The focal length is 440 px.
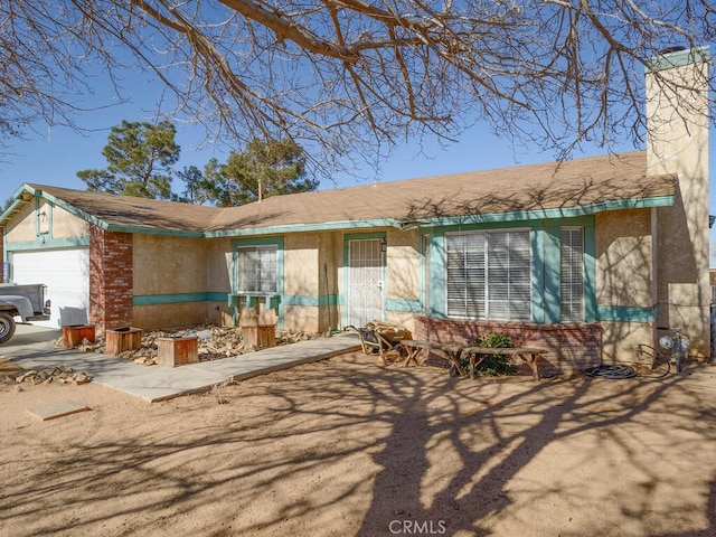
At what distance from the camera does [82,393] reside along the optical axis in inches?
277

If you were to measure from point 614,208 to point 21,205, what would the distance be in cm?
1758

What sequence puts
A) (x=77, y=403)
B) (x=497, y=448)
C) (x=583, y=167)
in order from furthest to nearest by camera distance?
(x=583, y=167)
(x=77, y=403)
(x=497, y=448)

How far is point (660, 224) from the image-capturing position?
949 cm

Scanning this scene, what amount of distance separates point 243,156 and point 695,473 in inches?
267

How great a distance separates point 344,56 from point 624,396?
6320 mm

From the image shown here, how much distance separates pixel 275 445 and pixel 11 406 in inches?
172

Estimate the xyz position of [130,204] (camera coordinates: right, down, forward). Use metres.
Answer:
(-7.72, -2.18, 14.99)

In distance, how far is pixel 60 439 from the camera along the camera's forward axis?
5.28 metres

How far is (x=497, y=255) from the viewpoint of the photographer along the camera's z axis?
893cm

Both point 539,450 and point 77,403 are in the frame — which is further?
point 77,403

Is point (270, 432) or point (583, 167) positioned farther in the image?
point (583, 167)

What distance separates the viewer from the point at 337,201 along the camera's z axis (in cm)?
1395

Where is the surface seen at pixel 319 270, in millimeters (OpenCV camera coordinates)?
(-1079, 47, 12359)

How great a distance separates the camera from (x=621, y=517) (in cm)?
348

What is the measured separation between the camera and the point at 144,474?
431cm

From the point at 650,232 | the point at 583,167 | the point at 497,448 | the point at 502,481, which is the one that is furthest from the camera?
the point at 583,167

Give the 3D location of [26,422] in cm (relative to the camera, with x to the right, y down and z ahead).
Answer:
(-437, 203, 583)

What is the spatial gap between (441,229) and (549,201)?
2210mm

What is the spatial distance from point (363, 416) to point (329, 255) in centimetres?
714

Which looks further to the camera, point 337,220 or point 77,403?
point 337,220

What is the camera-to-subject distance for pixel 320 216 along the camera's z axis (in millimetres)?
12500

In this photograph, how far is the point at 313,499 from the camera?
382 centimetres
